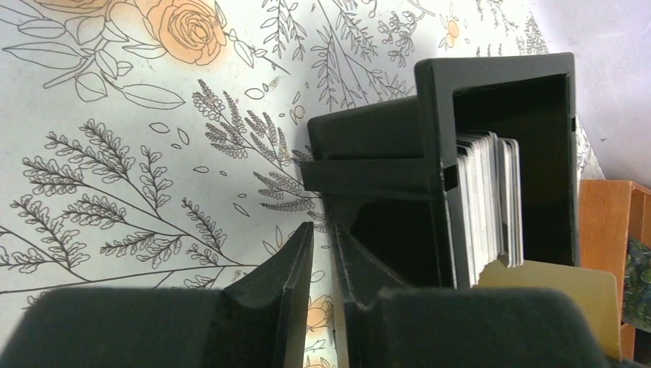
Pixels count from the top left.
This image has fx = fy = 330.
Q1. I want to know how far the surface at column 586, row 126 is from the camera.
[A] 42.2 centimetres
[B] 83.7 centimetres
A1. A

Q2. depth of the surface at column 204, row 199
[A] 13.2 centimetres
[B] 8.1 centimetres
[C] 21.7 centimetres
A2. A

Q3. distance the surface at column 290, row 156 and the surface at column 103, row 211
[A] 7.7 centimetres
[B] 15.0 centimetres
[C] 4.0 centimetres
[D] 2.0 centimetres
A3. A

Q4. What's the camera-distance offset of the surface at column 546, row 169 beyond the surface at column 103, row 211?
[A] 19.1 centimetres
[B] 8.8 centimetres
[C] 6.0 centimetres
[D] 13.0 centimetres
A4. C

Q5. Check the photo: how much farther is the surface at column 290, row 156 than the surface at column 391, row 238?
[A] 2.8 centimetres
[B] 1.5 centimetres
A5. A

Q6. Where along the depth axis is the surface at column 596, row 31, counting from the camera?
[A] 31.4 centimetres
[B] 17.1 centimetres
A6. A

